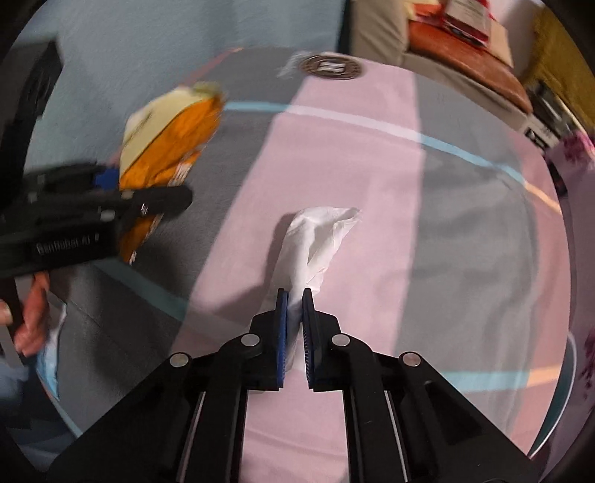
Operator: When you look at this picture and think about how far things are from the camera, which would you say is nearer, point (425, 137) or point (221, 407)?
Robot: Point (221, 407).
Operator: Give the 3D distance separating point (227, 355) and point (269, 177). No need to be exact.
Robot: 0.13 metres.
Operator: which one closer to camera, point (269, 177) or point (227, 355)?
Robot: Point (227, 355).
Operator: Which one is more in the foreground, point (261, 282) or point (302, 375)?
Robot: Point (302, 375).
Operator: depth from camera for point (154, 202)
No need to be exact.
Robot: 0.11 metres.
